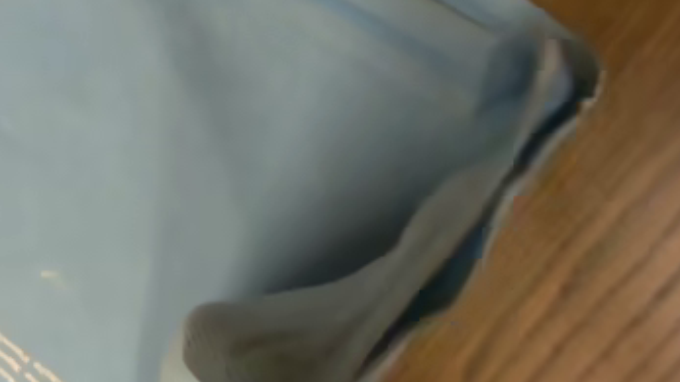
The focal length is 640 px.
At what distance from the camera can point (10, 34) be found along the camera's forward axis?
0.216m

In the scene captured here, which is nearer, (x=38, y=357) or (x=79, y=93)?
(x=79, y=93)

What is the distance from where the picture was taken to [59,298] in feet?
0.821

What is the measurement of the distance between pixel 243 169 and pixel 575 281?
114 mm

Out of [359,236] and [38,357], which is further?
[38,357]

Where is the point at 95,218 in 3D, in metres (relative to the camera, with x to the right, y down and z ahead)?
(-0.095, 0.011, 0.236)

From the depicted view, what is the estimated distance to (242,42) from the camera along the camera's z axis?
0.203 metres

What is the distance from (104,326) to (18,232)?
52 mm

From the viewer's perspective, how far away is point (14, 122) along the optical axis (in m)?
0.228

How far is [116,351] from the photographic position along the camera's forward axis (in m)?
0.254

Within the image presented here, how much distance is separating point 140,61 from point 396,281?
0.116 meters

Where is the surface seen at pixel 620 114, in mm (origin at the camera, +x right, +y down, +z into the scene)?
(81, -23, 197)

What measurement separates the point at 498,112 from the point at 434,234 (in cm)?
4.4

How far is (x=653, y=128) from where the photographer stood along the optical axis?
197mm

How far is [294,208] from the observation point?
219 millimetres

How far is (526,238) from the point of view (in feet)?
0.701

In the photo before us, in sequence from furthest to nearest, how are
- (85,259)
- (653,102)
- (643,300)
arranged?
(85,259), (643,300), (653,102)

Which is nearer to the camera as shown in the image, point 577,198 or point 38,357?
point 577,198

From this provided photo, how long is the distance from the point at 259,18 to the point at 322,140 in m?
0.044

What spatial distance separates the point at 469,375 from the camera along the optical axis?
0.764 feet

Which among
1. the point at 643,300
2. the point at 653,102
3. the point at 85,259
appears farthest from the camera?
the point at 85,259

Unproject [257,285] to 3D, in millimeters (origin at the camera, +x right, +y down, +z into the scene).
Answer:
(-31, 34, 232)

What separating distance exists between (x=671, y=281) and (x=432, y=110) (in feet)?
0.299
